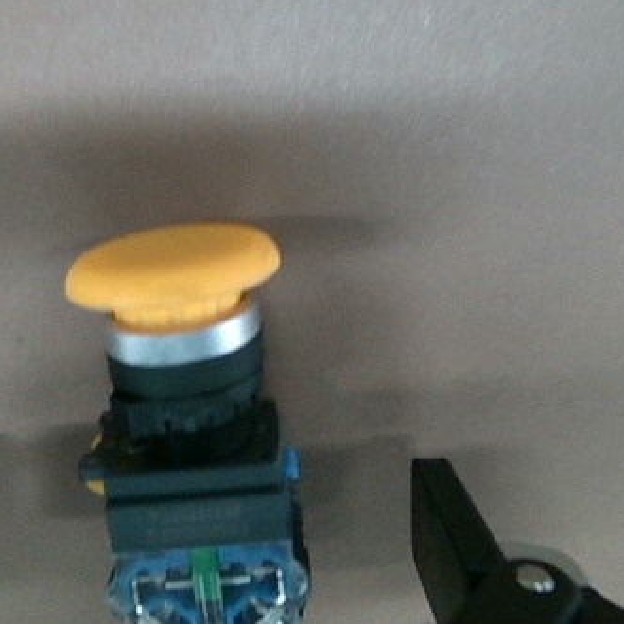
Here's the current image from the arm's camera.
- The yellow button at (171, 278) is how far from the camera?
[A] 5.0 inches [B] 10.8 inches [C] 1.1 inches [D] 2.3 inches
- A
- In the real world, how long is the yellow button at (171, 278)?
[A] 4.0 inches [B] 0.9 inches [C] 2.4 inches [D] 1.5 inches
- D
